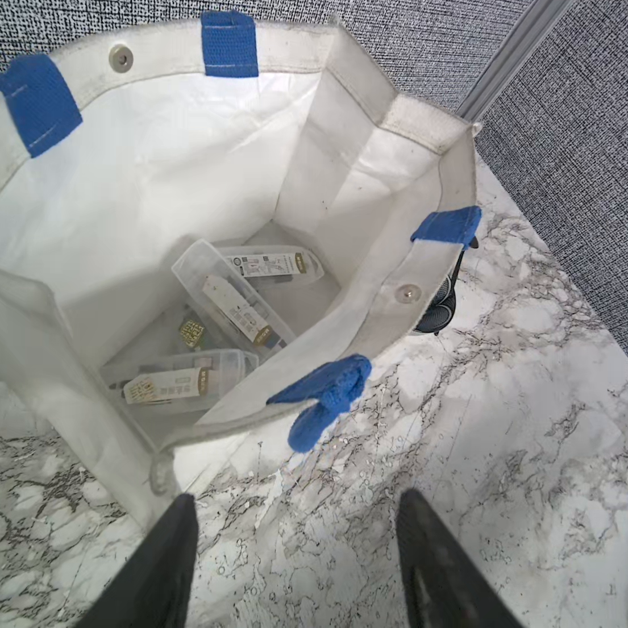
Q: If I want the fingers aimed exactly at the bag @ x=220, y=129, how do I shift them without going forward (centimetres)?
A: left 5.5 centimetres / up 6.0 centimetres
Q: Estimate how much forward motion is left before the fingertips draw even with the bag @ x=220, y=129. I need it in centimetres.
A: 26.0 centimetres
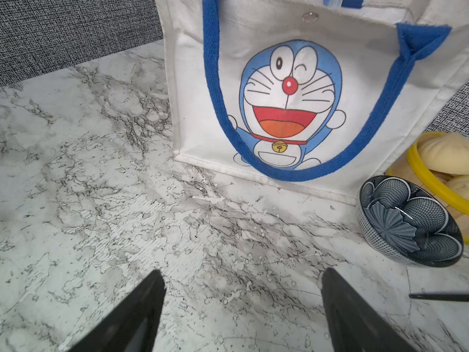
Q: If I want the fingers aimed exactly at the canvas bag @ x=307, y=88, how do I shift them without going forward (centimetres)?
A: right 6.7 centimetres / up 6.7 centimetres
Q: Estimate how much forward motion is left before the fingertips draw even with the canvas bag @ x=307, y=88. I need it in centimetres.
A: 16.2 centimetres
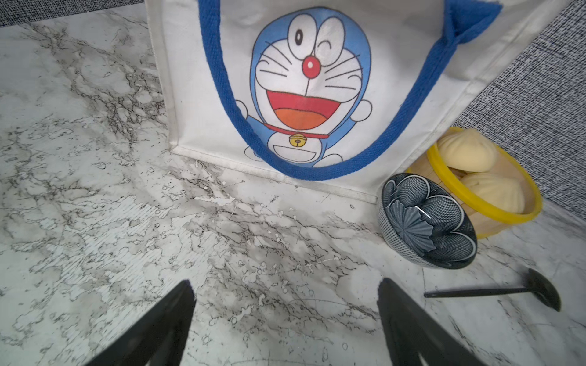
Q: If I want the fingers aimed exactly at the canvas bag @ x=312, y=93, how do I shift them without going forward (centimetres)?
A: right 2.4 centimetres / up 6.7 centimetres
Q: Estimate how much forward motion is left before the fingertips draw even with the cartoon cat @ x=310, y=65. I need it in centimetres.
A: 13.9 centimetres
